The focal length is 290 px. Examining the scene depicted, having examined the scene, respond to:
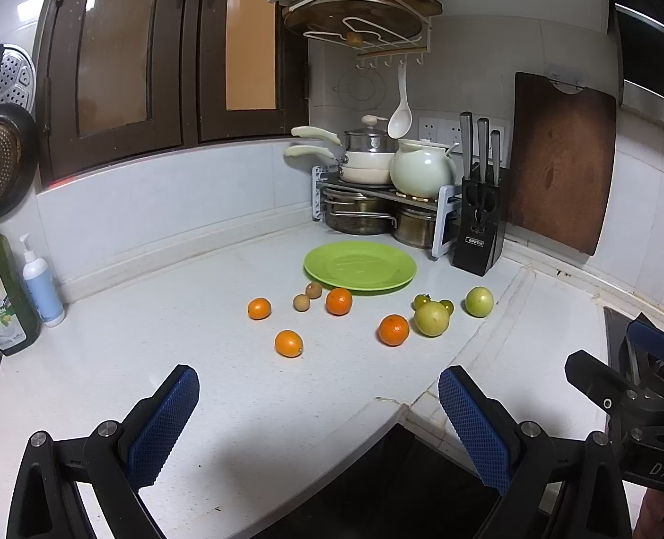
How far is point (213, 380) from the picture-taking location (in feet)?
1.02

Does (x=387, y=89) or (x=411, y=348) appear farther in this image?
(x=387, y=89)

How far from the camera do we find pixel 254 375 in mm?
325

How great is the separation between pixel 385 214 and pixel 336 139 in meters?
0.24

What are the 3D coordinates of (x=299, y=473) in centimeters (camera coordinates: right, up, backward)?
(-2.7, -18.4, -21.5)

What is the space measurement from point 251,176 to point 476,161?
536 mm

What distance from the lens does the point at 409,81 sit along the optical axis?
0.70 m

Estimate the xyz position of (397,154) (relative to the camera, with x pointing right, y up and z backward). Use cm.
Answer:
(15.1, 26.4, -61.7)

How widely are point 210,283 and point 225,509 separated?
1.376ft

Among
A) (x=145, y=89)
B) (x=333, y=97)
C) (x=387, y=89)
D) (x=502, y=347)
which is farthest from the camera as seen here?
(x=333, y=97)

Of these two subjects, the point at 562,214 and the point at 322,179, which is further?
the point at 322,179

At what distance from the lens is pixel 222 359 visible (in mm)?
346

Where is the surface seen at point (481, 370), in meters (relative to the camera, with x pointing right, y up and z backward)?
(0.198, -0.129, -0.329)

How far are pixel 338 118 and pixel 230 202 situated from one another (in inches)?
16.07

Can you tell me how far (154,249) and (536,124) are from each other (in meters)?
0.93

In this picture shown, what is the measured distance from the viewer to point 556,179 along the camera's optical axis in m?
0.50

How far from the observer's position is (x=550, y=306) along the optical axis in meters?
0.46

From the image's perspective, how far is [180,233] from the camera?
24.12 inches

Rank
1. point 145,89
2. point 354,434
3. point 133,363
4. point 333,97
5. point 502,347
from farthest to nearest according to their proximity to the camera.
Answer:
point 333,97
point 145,89
point 502,347
point 133,363
point 354,434

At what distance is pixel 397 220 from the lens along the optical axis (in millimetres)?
722

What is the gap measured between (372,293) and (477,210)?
0.922 ft

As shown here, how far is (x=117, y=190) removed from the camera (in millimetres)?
470

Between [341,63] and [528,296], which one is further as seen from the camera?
[341,63]
